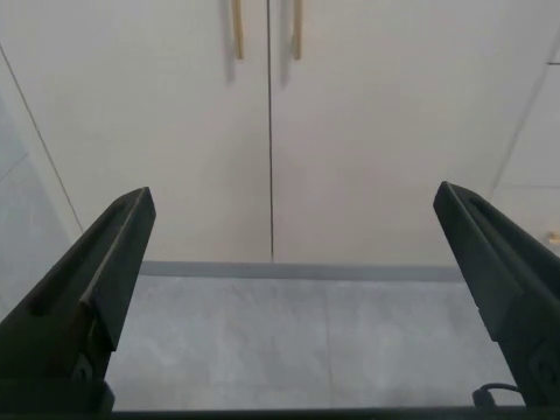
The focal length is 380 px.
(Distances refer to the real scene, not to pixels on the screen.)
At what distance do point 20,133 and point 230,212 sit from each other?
41.0 centimetres

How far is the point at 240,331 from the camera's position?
862mm

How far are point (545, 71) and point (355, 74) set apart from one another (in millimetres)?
287

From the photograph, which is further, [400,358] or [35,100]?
[400,358]

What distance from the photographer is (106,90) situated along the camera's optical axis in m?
0.607

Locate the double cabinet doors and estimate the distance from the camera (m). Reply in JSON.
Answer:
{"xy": [270, 117], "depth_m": 0.635}

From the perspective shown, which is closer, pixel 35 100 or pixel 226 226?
pixel 35 100

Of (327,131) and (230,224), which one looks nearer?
(327,131)

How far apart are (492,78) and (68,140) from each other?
720mm

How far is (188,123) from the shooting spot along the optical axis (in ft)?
2.116

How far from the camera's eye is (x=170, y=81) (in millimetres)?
596

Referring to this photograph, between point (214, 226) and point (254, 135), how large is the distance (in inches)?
9.56

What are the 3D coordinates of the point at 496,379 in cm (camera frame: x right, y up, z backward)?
(44.5, -35.0, -77.4)

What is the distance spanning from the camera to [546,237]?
802 millimetres

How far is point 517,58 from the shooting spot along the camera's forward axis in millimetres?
565

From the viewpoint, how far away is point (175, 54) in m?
0.567

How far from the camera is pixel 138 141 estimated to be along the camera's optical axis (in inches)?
26.38

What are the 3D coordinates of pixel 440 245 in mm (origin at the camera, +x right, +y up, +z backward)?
(348, -78, -827)
